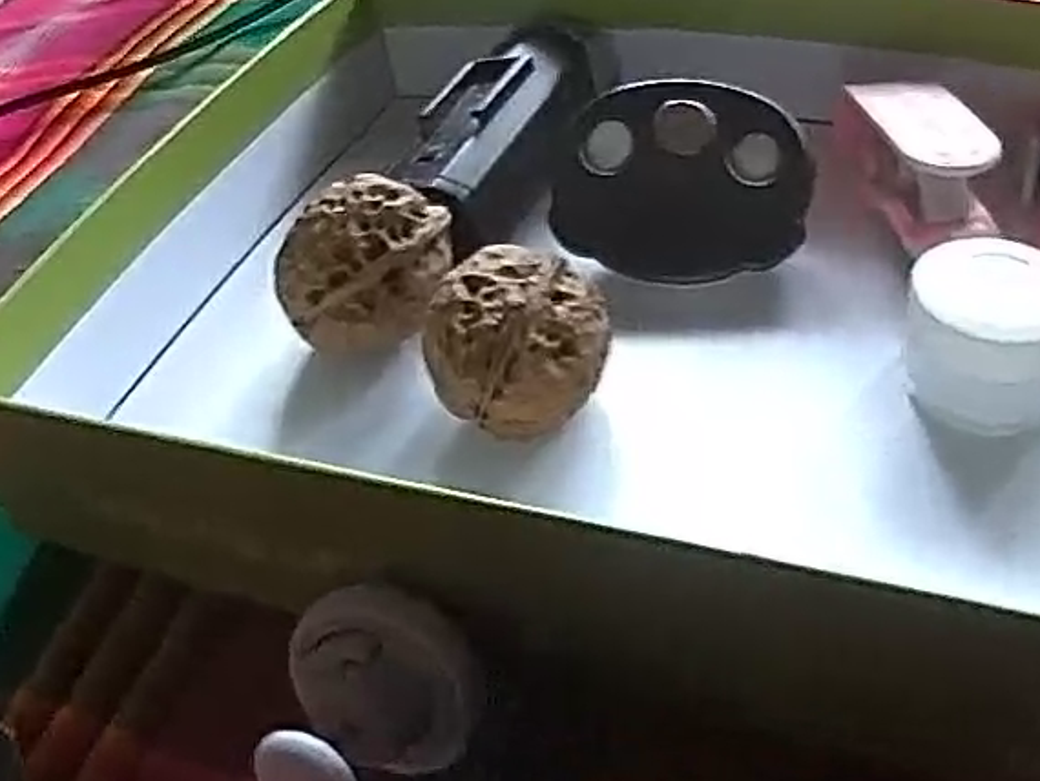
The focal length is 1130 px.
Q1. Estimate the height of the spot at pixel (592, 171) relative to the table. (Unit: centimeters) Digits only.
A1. 1.8

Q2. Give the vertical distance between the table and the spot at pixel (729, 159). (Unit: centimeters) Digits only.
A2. 1.8

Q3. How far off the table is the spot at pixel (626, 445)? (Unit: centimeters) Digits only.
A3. 0.0

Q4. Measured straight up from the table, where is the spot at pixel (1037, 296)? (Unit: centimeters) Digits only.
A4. 2.0

